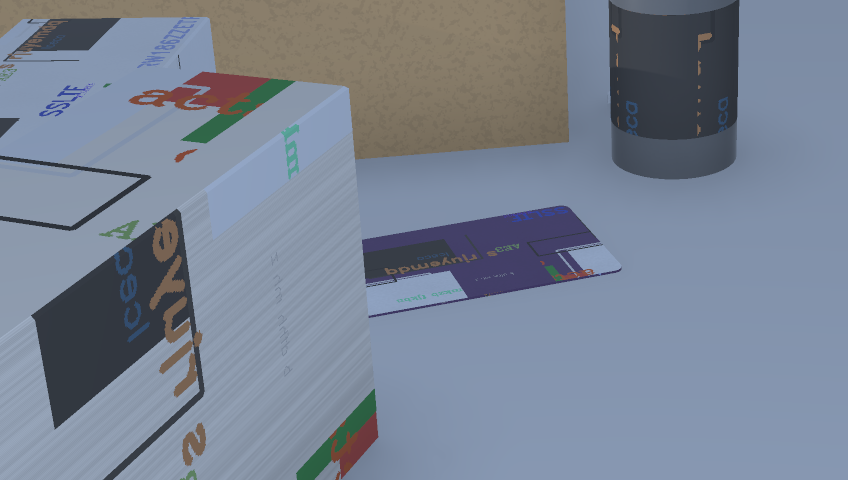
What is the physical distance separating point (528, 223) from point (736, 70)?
0.312 ft

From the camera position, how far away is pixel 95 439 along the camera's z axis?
332mm

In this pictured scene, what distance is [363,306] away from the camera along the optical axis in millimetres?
434

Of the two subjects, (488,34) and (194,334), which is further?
(488,34)

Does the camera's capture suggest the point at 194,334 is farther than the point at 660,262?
No

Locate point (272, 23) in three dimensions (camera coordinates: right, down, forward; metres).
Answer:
(-0.054, -0.077, 0.608)

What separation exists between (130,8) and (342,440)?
0.231m

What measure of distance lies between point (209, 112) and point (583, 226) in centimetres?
19.6

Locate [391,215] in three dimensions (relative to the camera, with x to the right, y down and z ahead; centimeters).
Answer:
(-1.1, -0.8, 58.4)

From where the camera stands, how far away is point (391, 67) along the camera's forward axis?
618 millimetres

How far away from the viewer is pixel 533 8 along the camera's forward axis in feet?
2.007

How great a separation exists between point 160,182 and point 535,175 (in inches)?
10.38

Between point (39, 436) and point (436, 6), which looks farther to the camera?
point (436, 6)

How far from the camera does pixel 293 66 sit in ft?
2.018

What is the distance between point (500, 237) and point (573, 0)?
26.1cm

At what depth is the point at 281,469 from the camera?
15.91 inches

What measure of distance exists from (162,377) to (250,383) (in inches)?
1.47

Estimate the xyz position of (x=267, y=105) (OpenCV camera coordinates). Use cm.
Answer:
(-3.7, -3.2, 40.1)

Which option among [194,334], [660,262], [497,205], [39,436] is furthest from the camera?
[497,205]

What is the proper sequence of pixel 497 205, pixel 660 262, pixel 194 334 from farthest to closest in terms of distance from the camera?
pixel 497 205 > pixel 660 262 > pixel 194 334

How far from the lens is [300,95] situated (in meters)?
0.406

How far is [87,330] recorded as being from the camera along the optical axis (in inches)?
12.77

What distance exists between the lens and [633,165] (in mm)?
602
